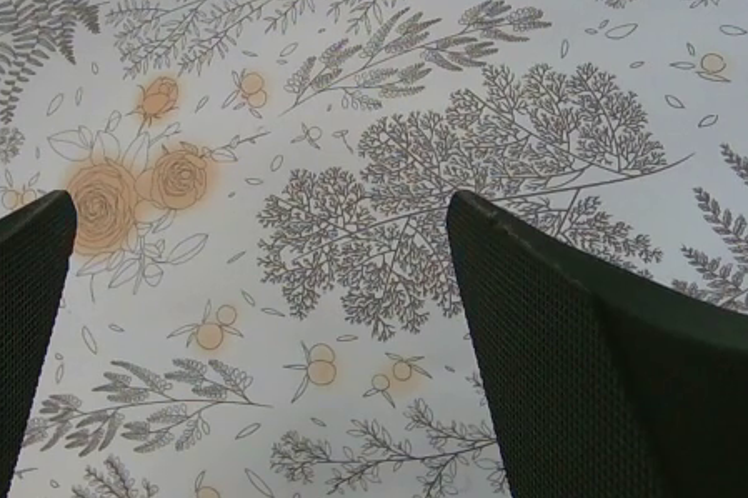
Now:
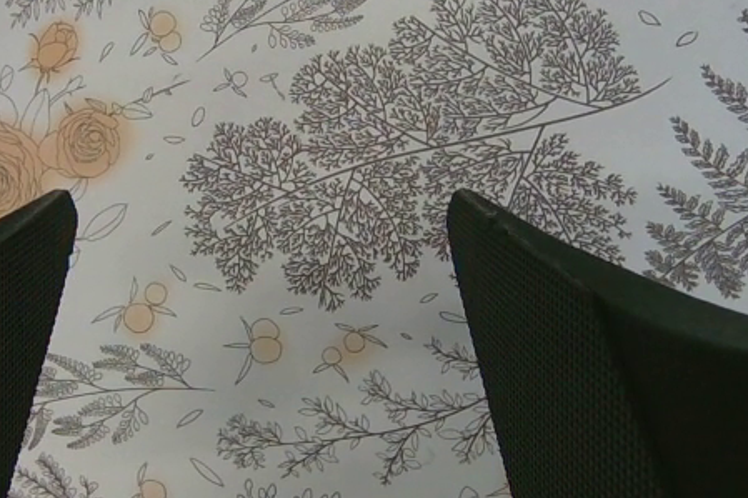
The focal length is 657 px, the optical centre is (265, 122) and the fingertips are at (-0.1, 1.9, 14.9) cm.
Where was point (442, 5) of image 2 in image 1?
[493, 81]
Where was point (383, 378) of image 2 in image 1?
[427, 406]
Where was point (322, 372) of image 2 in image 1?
[371, 396]
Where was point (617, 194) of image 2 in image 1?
[644, 252]
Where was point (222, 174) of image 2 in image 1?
[293, 213]
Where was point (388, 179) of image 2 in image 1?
[440, 226]
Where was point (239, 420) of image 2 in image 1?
[292, 436]
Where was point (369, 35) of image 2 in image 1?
[428, 103]
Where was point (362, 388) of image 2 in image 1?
[406, 414]
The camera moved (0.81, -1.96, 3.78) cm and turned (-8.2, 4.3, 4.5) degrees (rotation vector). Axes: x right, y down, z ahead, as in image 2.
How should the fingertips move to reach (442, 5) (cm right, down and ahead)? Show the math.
In image 1: (493, 81)
Lens distortion: small
Without the rotation = (493, 81) rotated by (8.2, -4.3, -4.5) degrees = (436, -29)
Parallax in y = -29 - 5 = -34 px
Pixels from centre = -29 - 122 = -151 px
Depth = (focal length * move down - pixels from centre * move ahead) / parallax = (657 * (-1.96) - (-151) * 3.78) / (-34) = (-1287.72 - (-570.78)) / (-34) = -716.94 / (-34) = 21.1 cm
Right of the camera = (x - centre x) * depth / focal length = (442 - 265) * 21.1 / 657 = 5.7 cm
Down from the camera = (y - centre y) * depth / focal length = (5 - 122) * 21.1 / 657 = -3.8 cm
From the fingertips = (right, down, depth) - fingertips = (5.7, -3.8, 21.1) - (-0.1, 1.9, 14.9) = (5.8, -5.7, 6.2) cm
Is that point where the fingertips would close? no
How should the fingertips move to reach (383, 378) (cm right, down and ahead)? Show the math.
In image 1: (427, 406)
Lens distortion: small
Without the rotation = (427, 406) rotated by (8.2, -4.3, -4.5) degrees = (386, 286)
Parallax in y = 286 - 378 = -92 px
Pixels from centre = 286 - 122 = 164 px
Depth = (focal length * move down - pixels from centre * move ahead) / parallax = (657 * (-1.96) - 164 * 3.78) / (-92) = (-1287.72 - 619.92) / (-92) = -1907.64 / (-92) = 20.7 cm
Right of the camera = (x - centre x) * depth / focal length = (383 - 265) * 20.7 / 657 = 3.7 cm
Down from the camera = (y - centre y) * depth / focal length = (378 - 122) * 20.7 / 657 = 8.1 cm
From the fingertips = (right, down, depth) - fingertips = (3.7, 8.1, 20.7) - (-0.1, 1.9, 14.9) = (3.8, 6.2, 5.8) cm
Is that point where the fingertips would close? no
